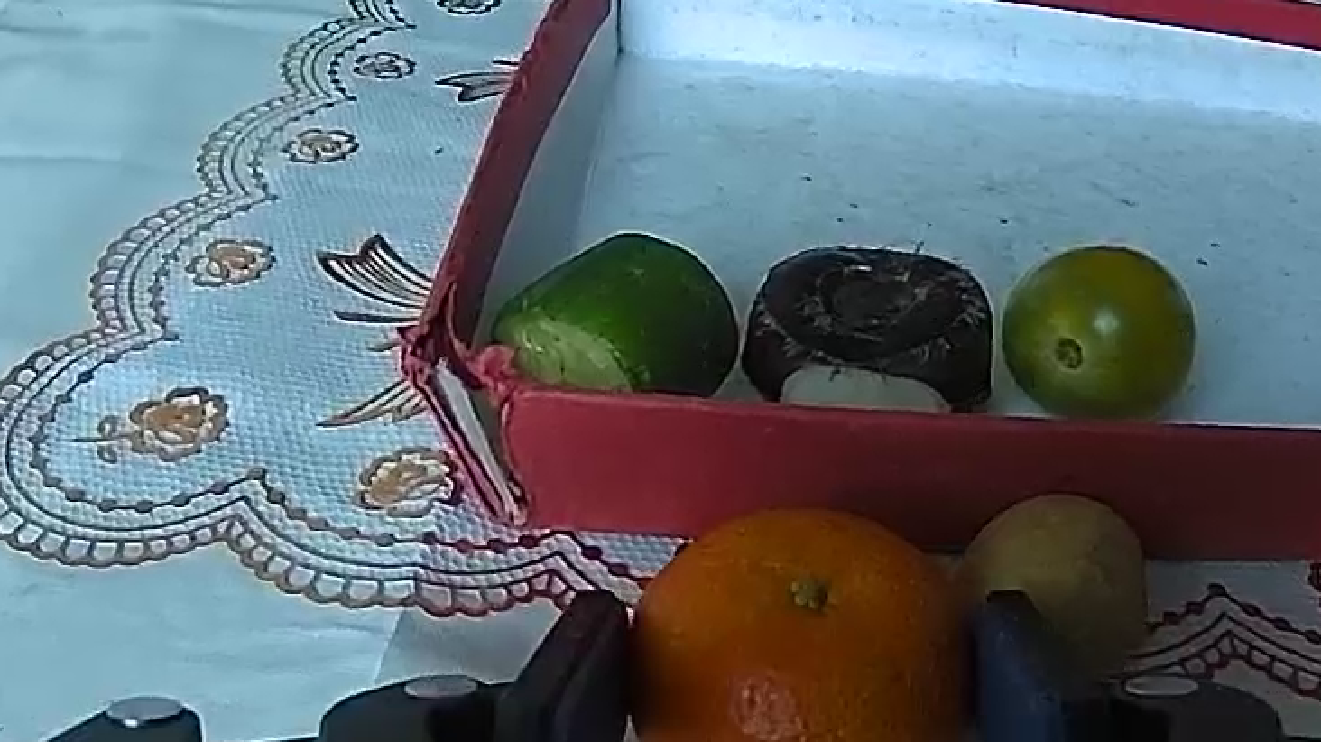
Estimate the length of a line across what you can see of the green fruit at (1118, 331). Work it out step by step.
True size ≈ 3.4 cm
Endpoints: (1004, 331), (1195, 331)
Size in the image = 1195 - 1004 = 191 px
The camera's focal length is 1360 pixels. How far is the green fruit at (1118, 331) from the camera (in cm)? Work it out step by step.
Distance from the camera = focal length * true size / size in the image = 1360 * 3.4 / 191 = 24.2 cm
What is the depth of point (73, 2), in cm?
37.0
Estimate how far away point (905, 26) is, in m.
0.355
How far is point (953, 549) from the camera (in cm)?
20.1
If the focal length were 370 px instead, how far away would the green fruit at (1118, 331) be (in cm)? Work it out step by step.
Distance from the camera = focal length * true size / size in the image = 370 * 3.4 / 191 = 6.6 cm
